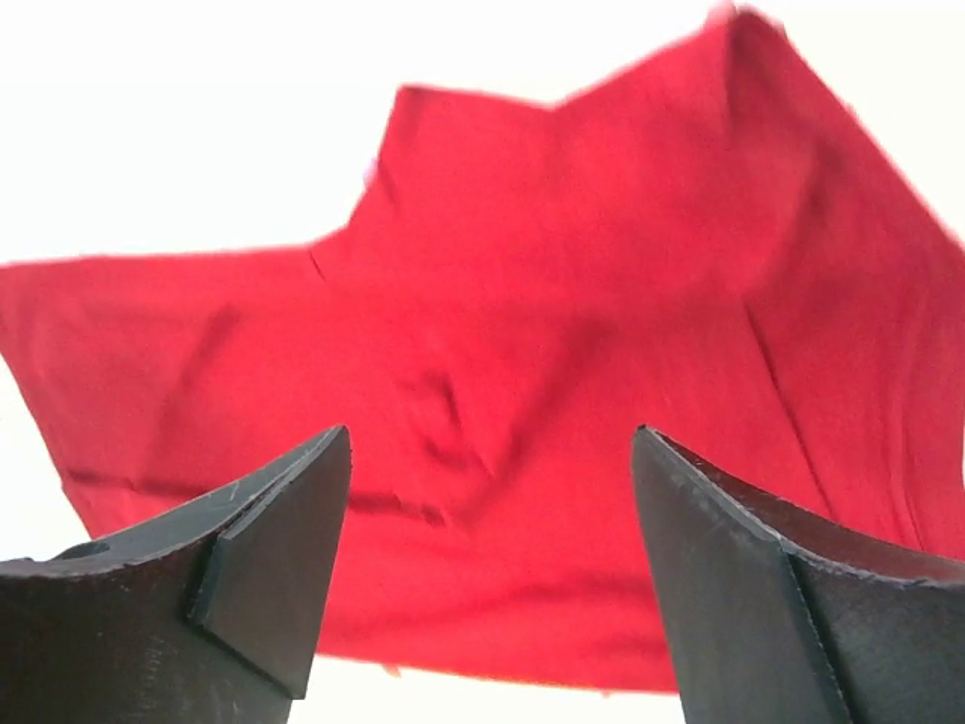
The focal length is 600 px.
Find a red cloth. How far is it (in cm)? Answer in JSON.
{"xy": [685, 249], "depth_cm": 23.6}
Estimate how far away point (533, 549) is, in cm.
31.9
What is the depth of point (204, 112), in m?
0.323
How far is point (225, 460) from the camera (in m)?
0.417
